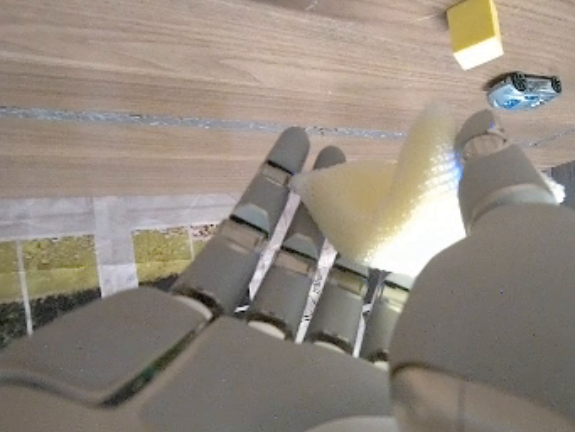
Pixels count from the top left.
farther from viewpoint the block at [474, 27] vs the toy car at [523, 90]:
The toy car
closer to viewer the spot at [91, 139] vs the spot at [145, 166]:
The spot at [91, 139]
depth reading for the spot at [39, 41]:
232 millimetres
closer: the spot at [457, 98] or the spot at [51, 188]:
The spot at [457, 98]
